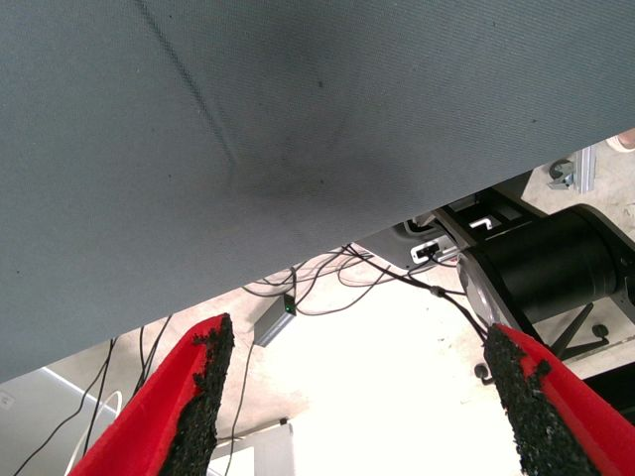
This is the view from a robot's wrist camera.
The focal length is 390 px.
How far does the camera sit from the black stand located at column 546, row 269 in inches? Roughly 18.0 inches from the viewpoint.
For this image, is the camera closer to the spot at pixel column 15, row 314 or not, when compared with the spot at pixel column 184, row 443? (yes/no) No
What distance is the spot at pixel column 392, row 379 from the camera at in inches? About 71.2 inches.
Which is more close to camera, the spot at pixel column 116, row 275 or the spot at pixel column 133, row 177? The spot at pixel column 133, row 177, by the look of it.
How far away from the viewer does the spot at pixel column 554, row 398 sit in inches? The spot at pixel column 554, row 398 sits about 2.7 inches away.
How far is the spot at pixel column 224, row 234 from me, looking through this camera in inches? I'd estimate 7.6 inches.
Please give distance of the spot at pixel column 133, row 177 from the black stand located at column 546, row 269. Use inches. roughly 18.0 inches
